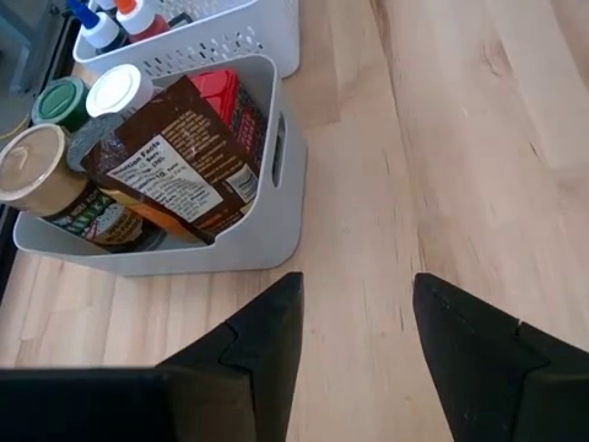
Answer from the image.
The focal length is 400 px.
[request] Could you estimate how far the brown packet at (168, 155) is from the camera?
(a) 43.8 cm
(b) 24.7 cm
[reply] (b) 24.7 cm
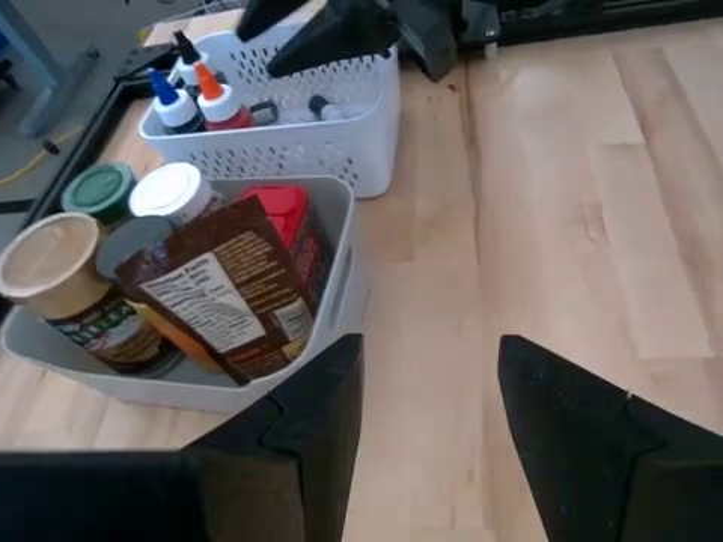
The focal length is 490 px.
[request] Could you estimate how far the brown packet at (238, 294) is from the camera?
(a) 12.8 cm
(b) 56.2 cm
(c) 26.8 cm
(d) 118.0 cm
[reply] (c) 26.8 cm
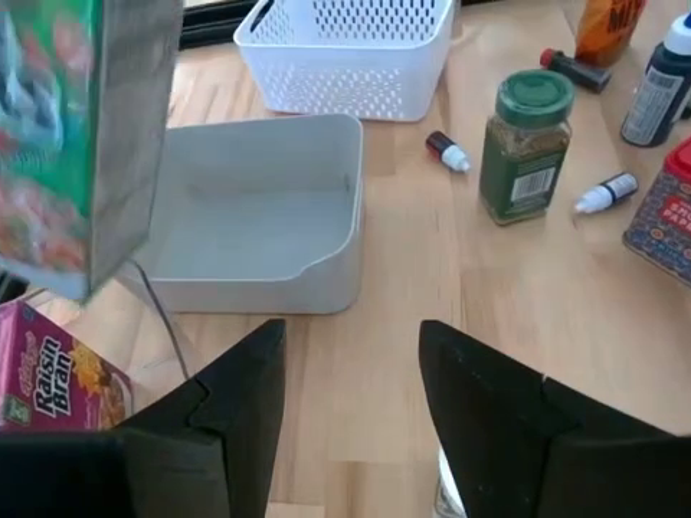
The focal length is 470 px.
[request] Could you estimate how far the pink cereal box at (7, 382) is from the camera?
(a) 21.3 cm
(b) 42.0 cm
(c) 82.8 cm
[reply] (a) 21.3 cm
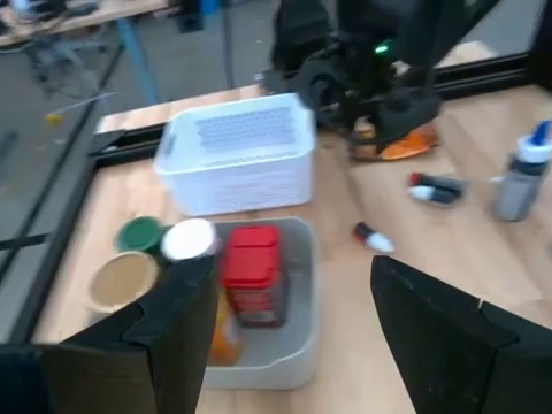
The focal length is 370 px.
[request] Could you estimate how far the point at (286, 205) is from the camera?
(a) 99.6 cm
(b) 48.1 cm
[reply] (b) 48.1 cm
